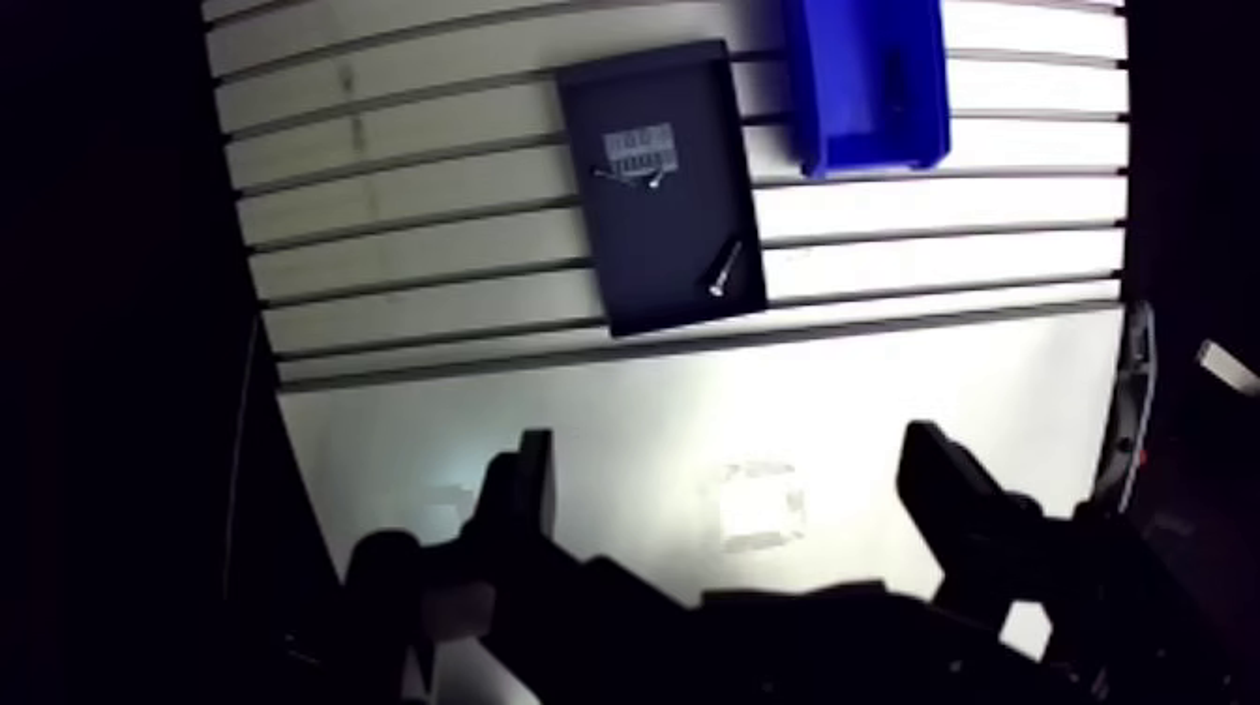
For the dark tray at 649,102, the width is 12.7 cm.
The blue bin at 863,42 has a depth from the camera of 49.3 cm.
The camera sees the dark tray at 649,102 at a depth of 51.2 cm.
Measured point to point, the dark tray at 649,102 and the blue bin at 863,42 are 17.7 cm apart.
